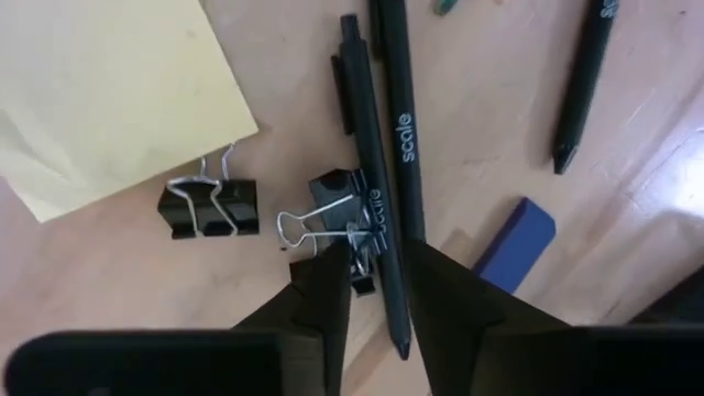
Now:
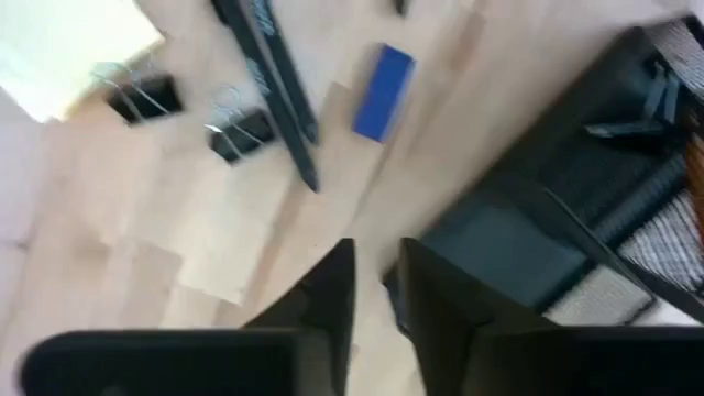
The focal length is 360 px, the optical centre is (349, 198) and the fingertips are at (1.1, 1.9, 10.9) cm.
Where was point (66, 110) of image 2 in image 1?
[86, 200]
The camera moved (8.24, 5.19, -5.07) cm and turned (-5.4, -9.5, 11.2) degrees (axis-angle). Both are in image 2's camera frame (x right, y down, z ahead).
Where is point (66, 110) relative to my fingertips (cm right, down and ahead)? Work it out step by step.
Match in image 1: (86, 200)
Lens distortion: small
Without the rotation = (86, 200) rotated by (5.4, 9.5, -11.2) degrees = (170, 208)
Shift in x = 170 - 66 = 104 px
Pixels from centre = 170 - 349 = -179 px
Depth = (focal length * move right - pixels from centre * move ahead) / shift = (360 * 8.24 - (-179) * (-5.07)) / 104 = (2966.4 - 907.53) / 104 = 2058.87 / 104 = 19.8 cm
Right of the camera ~ -15.8 cm
Down from the camera ~ -4.9 cm
From the fingertips = (right, down, depth) - fingertips = (-15.8, -4.9, 19.8) - (1.1, 1.9, 10.9) = (-16.9, -6.8, 8.9) cm
Is that point where the fingertips would close? no
